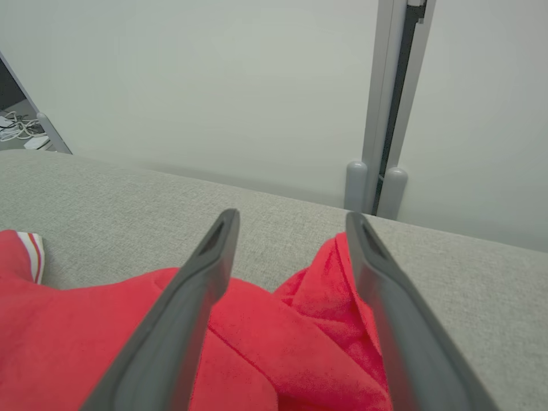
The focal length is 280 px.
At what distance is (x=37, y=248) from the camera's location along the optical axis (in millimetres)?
250

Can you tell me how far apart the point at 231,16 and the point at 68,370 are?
48.6 cm

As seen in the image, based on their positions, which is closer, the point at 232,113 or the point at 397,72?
the point at 397,72

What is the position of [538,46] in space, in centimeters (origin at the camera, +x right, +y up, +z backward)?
(31.6, 19.1, -29.7)

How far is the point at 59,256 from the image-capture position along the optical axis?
254 millimetres

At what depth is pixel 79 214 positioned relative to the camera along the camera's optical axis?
301 mm

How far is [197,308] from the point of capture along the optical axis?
71mm

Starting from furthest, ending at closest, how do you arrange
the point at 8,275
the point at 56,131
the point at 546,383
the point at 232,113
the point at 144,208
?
1. the point at 56,131
2. the point at 232,113
3. the point at 144,208
4. the point at 8,275
5. the point at 546,383

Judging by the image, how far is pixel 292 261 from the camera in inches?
8.81

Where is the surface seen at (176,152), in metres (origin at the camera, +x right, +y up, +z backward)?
(-0.249, 0.136, -0.733)

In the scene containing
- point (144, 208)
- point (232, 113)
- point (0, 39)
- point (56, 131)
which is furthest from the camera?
point (56, 131)

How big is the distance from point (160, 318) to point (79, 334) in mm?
124

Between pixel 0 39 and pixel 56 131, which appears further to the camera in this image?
pixel 56 131

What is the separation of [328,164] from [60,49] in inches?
26.96

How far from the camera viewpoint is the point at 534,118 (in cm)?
34.4

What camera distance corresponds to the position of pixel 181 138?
0.688 metres

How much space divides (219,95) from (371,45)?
0.296 m

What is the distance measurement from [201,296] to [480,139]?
18.69 inches

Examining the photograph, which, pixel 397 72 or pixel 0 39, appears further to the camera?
pixel 0 39

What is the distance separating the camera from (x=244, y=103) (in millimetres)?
537

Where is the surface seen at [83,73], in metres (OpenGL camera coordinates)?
(-0.460, 0.318, -0.692)

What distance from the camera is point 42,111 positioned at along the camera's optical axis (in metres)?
0.892

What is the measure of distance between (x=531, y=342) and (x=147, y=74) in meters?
0.712
